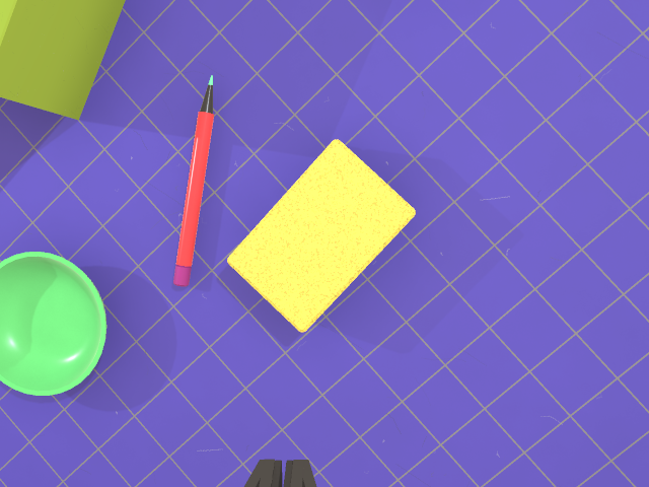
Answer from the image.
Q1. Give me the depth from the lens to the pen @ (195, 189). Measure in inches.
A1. 13.4 inches.

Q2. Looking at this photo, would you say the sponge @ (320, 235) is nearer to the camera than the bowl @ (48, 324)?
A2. Yes.

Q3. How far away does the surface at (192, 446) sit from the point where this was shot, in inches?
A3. 14.1 inches.

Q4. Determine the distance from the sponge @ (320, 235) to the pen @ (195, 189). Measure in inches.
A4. 3.4 inches.

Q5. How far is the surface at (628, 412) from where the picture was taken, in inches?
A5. 12.7 inches.

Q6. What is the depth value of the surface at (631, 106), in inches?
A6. 12.4 inches.

